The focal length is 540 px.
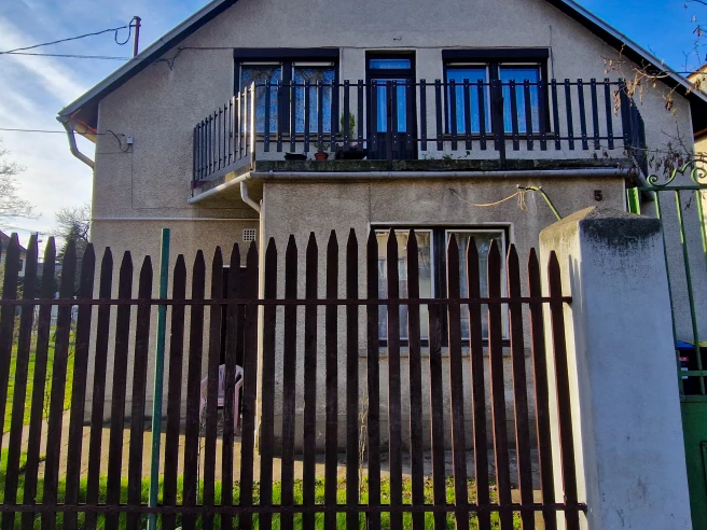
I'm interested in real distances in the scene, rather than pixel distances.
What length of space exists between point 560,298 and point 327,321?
133 centimetres

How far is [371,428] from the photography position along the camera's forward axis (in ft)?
10.2

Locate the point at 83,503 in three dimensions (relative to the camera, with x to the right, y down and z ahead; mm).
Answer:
(-1523, 1334, 3097)

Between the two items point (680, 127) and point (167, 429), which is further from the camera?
point (680, 127)

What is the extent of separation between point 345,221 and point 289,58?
3.57 m

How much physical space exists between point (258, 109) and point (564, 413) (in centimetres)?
579

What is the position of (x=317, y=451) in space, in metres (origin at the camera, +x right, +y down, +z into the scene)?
(-0.40, 2.05, 6.07)

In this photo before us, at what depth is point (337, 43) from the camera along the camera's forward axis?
8125 millimetres

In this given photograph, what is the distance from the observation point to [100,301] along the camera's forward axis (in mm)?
3108

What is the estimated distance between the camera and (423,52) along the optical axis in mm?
8163

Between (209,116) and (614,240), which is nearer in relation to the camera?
(614,240)

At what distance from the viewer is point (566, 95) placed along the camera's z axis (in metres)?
6.62

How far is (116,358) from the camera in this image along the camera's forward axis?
10.1 ft

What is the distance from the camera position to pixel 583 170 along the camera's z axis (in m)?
6.10

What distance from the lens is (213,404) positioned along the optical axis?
121 inches

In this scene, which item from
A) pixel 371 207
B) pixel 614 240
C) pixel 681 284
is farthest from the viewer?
pixel 681 284

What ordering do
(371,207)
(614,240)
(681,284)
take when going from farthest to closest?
(681,284)
(371,207)
(614,240)

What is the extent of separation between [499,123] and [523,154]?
1.03 m

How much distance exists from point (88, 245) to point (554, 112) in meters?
5.69

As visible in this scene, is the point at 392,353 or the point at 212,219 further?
the point at 212,219

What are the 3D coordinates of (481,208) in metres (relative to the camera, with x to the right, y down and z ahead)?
(1.48, -0.67, 6.20)

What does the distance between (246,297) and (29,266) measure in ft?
4.16

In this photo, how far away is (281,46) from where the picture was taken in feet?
26.6
